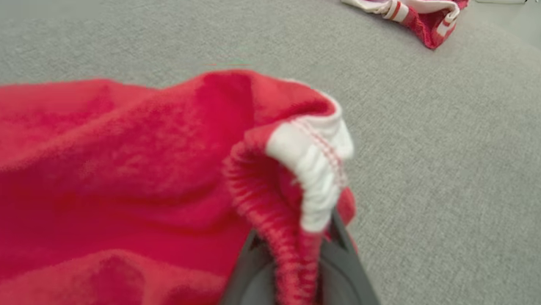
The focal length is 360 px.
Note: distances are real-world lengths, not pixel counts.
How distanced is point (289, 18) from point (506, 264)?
0.779ft

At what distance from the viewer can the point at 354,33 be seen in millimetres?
309

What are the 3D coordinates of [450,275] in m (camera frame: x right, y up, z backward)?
(0.086, -0.059, -0.162)

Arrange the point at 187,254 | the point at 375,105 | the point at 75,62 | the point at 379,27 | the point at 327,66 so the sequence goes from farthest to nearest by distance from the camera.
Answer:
the point at 379,27 → the point at 327,66 → the point at 375,105 → the point at 75,62 → the point at 187,254

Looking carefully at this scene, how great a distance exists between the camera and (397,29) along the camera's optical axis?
0.333 m

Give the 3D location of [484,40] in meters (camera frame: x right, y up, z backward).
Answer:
(0.228, 0.120, -0.376)

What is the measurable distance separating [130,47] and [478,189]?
0.762ft

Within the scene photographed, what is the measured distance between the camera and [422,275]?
0.159 meters

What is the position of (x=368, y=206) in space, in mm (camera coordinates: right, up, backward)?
(49, -27, -178)

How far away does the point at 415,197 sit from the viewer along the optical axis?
0.625 feet

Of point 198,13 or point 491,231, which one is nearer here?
point 491,231

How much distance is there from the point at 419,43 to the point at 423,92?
0.265ft

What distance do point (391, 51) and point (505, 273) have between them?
19.4 centimetres

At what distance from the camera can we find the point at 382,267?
156 mm

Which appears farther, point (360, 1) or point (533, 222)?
point (360, 1)

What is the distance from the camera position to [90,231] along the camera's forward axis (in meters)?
0.134

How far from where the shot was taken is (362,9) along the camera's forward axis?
338 mm

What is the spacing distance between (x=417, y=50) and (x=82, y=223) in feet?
0.959

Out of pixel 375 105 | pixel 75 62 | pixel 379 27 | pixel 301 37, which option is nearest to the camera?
pixel 75 62

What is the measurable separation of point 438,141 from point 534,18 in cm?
196.5

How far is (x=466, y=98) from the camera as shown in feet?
0.911

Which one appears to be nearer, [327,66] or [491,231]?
[491,231]

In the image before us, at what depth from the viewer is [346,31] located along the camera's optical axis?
30.7 centimetres
